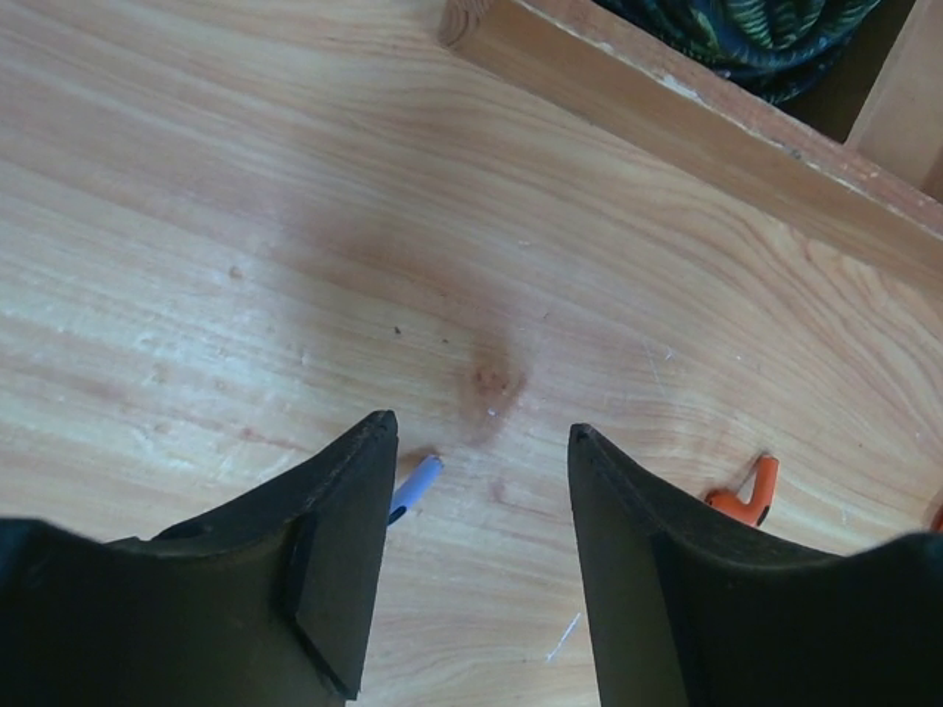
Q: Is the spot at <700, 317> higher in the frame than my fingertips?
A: yes
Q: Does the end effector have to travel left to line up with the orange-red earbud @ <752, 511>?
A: no
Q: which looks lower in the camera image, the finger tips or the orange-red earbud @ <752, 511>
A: the orange-red earbud @ <752, 511>
